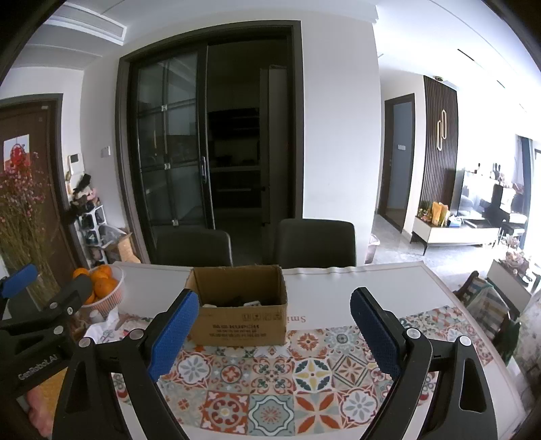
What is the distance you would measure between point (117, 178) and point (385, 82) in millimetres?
3986

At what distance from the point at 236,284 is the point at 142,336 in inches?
19.05

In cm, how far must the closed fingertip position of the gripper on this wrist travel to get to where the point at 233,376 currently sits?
38.9

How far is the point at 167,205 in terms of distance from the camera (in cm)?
166.4

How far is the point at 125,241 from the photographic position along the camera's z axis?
1565 millimetres

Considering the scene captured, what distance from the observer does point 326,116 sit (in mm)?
1261

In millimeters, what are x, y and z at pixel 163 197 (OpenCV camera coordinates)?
(-970, -311, 1635)

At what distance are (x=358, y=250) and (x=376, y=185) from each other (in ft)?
1.917

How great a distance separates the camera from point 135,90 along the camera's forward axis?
1.196 m

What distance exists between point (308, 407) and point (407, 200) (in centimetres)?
304.2

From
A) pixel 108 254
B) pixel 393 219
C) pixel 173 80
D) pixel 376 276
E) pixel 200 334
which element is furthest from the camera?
pixel 393 219

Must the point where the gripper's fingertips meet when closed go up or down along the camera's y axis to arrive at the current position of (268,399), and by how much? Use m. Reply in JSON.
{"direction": "down", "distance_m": 0.305}

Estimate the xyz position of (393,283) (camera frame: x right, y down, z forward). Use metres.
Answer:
(0.437, 0.184, 0.659)

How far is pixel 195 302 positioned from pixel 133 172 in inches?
76.11

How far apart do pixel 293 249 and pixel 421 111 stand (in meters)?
2.616

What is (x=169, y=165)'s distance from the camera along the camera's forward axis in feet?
4.979

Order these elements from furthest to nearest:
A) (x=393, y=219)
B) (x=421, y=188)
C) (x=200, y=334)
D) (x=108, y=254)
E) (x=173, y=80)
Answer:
(x=393, y=219) → (x=421, y=188) → (x=108, y=254) → (x=173, y=80) → (x=200, y=334)

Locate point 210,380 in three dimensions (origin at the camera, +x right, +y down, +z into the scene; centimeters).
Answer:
(-14.0, 32.7, 36.6)

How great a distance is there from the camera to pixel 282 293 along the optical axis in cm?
47.7

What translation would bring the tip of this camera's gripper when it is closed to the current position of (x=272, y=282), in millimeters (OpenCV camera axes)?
(-5, 96, 420)

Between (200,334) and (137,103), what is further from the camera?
(137,103)

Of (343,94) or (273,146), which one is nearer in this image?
(343,94)

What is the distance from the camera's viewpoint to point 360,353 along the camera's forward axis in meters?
0.420

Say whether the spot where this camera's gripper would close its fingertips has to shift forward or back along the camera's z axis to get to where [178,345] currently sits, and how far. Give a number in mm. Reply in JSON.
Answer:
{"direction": "back", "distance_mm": 43}

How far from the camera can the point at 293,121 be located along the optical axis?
1380 mm

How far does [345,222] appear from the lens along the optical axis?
91.9 cm

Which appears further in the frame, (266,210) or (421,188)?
(421,188)
